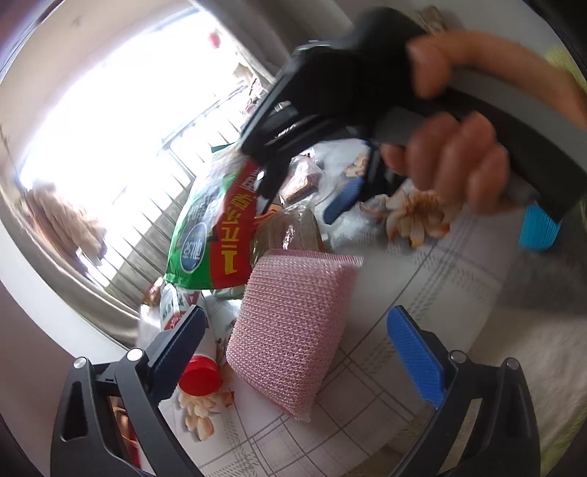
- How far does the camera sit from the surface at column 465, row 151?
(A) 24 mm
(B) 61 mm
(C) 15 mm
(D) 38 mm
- B
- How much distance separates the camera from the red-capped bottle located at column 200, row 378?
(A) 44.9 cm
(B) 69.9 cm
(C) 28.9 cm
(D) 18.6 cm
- D
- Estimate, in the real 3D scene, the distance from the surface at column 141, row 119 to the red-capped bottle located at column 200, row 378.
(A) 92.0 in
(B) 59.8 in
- A
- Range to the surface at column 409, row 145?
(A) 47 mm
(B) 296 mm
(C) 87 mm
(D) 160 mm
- C
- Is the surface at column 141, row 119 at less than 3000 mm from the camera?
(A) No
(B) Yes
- B
